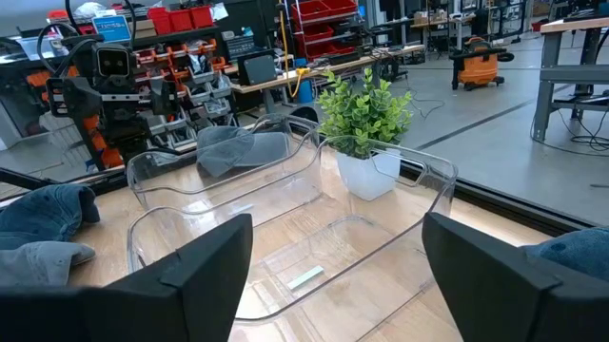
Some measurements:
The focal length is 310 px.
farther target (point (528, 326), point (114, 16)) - point (114, 16)
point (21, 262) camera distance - 14.2 inches
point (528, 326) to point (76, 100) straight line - 22.1 inches
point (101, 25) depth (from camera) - 72.2 inches
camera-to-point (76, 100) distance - 17.7 inches
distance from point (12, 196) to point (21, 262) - 13.8 inches
